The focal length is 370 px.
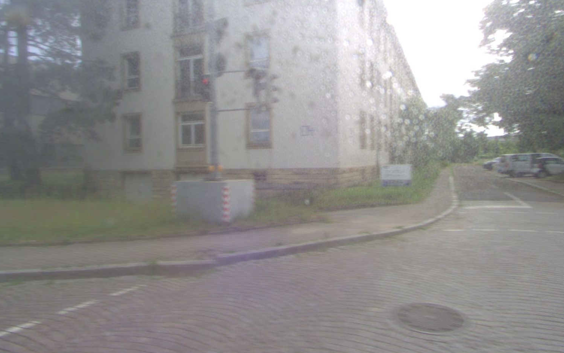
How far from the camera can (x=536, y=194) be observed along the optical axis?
15882 mm

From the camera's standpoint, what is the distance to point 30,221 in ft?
28.3

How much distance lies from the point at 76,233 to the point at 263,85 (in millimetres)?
4825

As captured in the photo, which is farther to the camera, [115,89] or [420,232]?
[115,89]

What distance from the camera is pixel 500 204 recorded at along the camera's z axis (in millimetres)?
12253

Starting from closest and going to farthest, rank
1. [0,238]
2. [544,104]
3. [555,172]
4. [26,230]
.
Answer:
[0,238] → [26,230] → [544,104] → [555,172]

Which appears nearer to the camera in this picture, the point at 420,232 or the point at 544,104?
the point at 420,232

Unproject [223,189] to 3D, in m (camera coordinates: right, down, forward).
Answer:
(-1.26, 0.27, 8.15)

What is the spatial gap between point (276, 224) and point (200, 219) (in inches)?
67.2

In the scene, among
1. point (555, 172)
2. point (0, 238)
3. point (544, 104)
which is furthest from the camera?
point (555, 172)

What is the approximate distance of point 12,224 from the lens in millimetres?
8070

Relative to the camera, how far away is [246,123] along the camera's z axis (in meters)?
18.9

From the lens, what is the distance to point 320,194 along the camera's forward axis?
1552cm

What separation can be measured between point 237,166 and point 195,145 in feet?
9.89

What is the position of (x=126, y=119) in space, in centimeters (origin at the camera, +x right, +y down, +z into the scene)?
(-929, -330, 2246)

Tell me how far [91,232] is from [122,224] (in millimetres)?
587

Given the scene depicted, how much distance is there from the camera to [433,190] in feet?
58.9

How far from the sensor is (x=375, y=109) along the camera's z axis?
83.2 feet

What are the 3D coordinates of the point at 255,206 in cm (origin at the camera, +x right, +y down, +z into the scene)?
(-67, 72, 947)

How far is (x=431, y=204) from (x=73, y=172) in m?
28.5

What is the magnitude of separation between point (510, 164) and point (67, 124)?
31.2 m

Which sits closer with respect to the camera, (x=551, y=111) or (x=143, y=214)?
(x=143, y=214)

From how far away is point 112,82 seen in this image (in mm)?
22694
